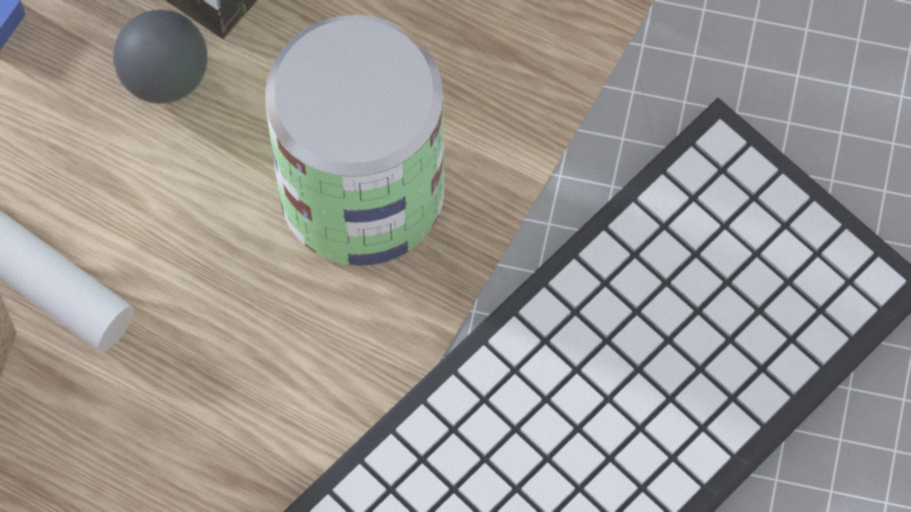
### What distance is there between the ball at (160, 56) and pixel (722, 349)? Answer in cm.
28

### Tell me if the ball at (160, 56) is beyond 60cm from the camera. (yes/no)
Yes

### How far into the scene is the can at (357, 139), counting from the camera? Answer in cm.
117

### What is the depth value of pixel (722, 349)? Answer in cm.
124

